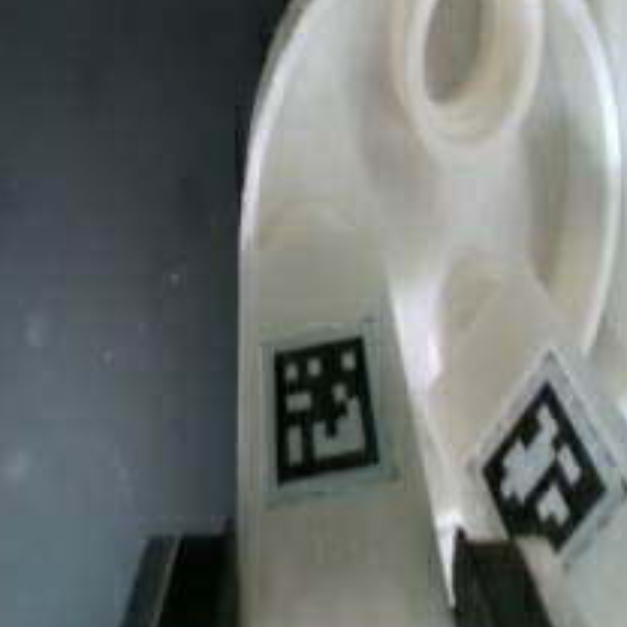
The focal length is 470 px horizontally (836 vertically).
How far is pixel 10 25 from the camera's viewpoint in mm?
132

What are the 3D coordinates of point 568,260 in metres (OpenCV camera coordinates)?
(0.075, -0.009, 0.141)

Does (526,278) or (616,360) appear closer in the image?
(526,278)

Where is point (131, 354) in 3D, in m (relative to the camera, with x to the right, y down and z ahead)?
(-0.061, 0.008, 0.159)

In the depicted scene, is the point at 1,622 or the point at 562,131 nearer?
the point at 562,131

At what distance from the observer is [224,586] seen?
0.067 metres

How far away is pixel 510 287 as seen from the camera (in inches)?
4.87

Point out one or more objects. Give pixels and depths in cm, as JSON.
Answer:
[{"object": "seat", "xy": [423, 122], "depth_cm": 11.6}]

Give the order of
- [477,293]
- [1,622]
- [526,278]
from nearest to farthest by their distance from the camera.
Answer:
[526,278], [477,293], [1,622]

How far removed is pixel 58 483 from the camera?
0.551 feet

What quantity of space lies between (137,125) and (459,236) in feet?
0.325

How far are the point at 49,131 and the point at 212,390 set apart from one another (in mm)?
66

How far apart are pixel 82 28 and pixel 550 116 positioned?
0.134 m

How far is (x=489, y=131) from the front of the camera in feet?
0.388

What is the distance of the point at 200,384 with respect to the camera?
0.537ft

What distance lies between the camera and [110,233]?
0.148 m

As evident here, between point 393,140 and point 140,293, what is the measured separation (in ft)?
0.277

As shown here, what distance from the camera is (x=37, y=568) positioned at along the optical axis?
176 millimetres
